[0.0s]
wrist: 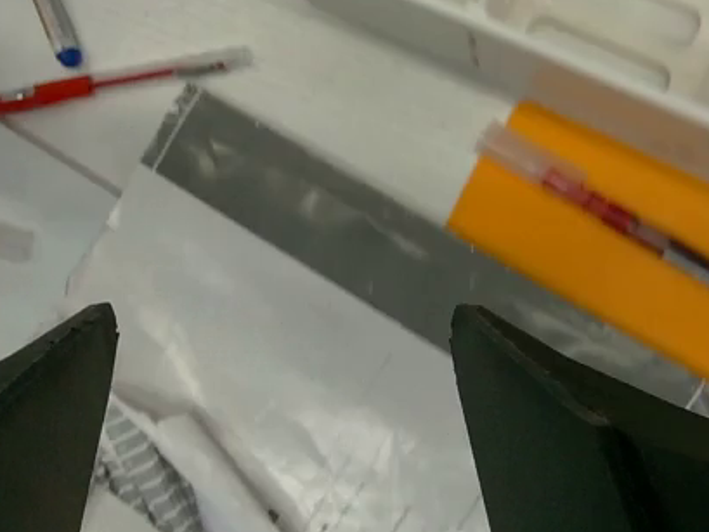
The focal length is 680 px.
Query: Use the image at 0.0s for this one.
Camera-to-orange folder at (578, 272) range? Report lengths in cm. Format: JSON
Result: {"value_cm": 29}
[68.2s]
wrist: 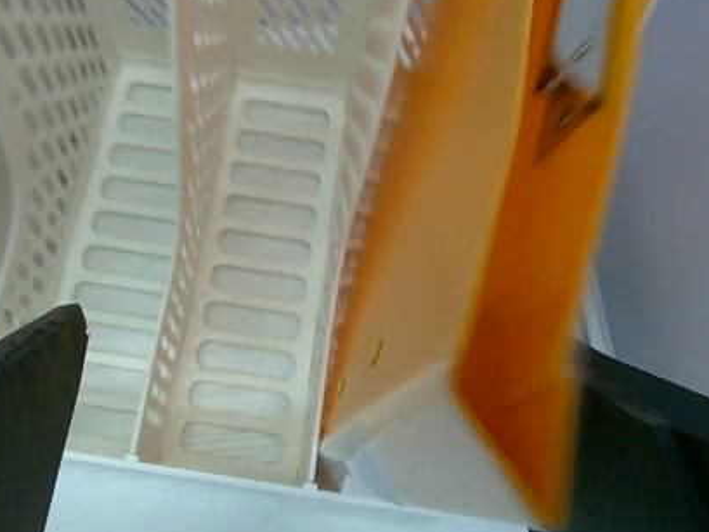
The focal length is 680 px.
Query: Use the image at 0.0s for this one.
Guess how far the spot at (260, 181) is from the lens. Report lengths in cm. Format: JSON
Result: {"value_cm": 30}
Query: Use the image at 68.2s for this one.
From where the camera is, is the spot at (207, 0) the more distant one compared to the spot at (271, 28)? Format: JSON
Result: {"value": false}
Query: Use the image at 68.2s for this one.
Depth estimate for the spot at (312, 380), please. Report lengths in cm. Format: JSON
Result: {"value_cm": 40}
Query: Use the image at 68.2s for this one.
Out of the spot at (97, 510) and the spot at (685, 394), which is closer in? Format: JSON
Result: {"value": "spot at (685, 394)"}
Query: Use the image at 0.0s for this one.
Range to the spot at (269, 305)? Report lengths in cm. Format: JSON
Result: {"value_cm": 30}
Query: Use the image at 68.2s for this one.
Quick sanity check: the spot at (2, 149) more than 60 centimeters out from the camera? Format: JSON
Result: {"value": false}
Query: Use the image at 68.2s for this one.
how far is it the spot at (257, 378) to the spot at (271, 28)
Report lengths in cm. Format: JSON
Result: {"value_cm": 20}
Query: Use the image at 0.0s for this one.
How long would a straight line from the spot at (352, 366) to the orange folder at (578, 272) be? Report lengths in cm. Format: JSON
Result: {"value_cm": 10}
